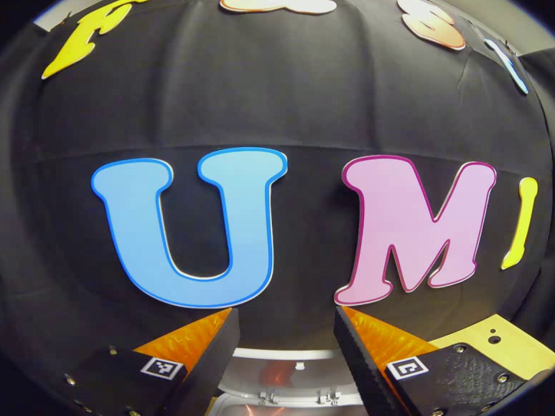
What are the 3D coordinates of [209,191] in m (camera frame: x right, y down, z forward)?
(-0.105, -0.028, 0.343)

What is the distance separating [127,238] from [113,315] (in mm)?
280

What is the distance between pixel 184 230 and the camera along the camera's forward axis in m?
0.353

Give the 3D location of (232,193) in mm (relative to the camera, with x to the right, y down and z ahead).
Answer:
(-69, -25, 343)

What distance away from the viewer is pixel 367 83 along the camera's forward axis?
313 millimetres

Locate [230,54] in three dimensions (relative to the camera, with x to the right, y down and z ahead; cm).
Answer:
(-8.4, -29.8, 30.3)

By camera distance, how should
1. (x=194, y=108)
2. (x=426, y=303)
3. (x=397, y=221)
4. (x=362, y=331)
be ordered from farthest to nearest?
(x=426, y=303)
(x=397, y=221)
(x=194, y=108)
(x=362, y=331)

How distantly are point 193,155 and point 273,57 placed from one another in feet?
0.755

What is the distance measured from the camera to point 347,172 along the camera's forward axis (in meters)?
0.340

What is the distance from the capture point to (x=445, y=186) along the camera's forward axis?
1.119ft

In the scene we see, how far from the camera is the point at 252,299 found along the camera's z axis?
384 millimetres

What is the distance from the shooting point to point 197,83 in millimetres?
312

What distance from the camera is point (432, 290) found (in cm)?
39.2

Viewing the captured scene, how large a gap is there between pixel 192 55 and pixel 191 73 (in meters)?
0.048

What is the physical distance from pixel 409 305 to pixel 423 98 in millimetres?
486

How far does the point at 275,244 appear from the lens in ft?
1.188

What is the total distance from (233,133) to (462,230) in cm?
48.2

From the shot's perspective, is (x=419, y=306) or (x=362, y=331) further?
(x=419, y=306)

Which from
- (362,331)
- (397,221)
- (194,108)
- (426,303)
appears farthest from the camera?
(426,303)

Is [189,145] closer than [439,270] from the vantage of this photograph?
Yes

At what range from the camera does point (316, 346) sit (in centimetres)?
42.8

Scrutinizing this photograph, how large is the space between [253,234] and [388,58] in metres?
0.439

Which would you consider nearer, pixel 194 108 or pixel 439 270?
pixel 194 108
